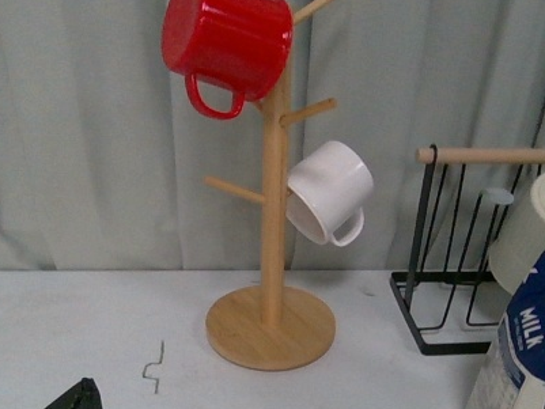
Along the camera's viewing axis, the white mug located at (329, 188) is 45.9 centimetres out.
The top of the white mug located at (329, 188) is 17.2 centimetres above the table.
